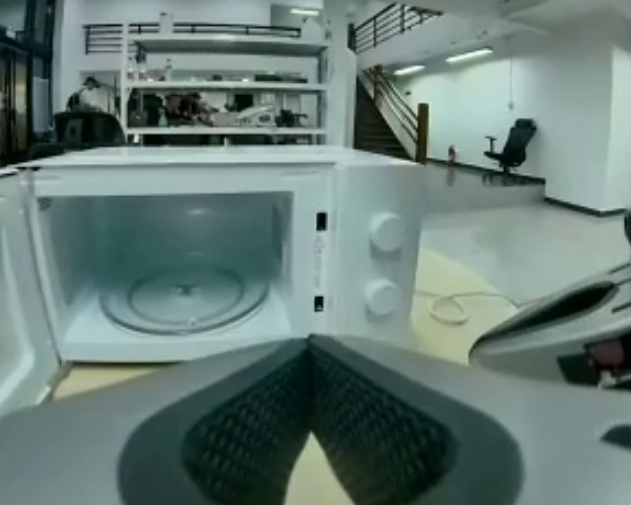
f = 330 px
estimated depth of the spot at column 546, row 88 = 423 centimeters.
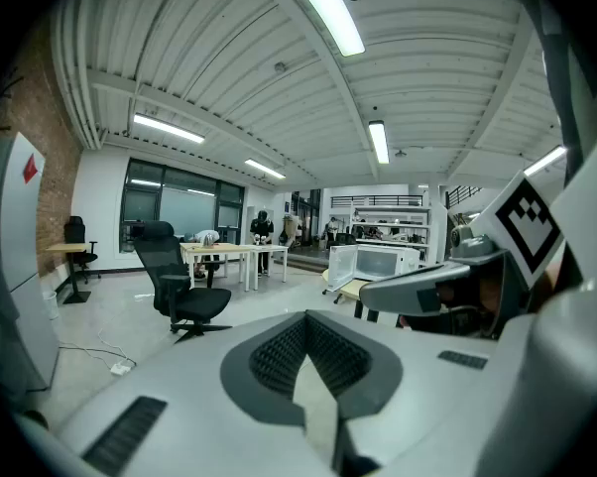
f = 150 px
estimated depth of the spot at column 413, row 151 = 236 centimeters.
